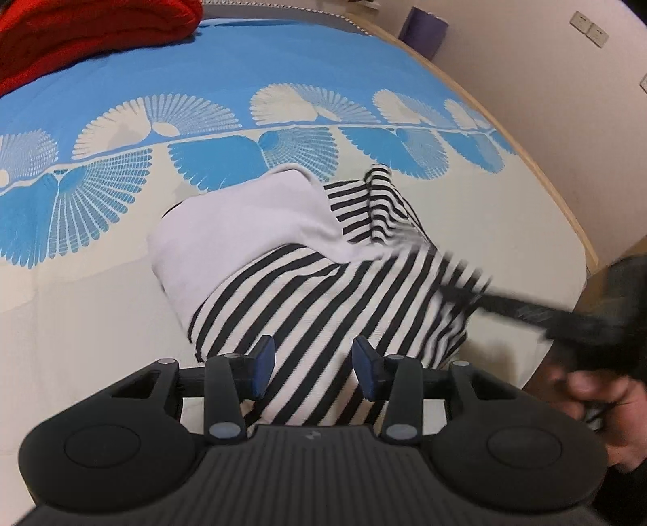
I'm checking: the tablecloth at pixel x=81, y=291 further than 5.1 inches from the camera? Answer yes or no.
yes

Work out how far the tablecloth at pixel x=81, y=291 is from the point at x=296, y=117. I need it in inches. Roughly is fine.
18

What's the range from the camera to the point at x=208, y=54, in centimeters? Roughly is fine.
56

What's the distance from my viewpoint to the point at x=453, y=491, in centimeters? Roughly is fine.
4

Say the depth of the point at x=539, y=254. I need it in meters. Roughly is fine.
0.57

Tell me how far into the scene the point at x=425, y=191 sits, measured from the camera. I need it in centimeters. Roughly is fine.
51

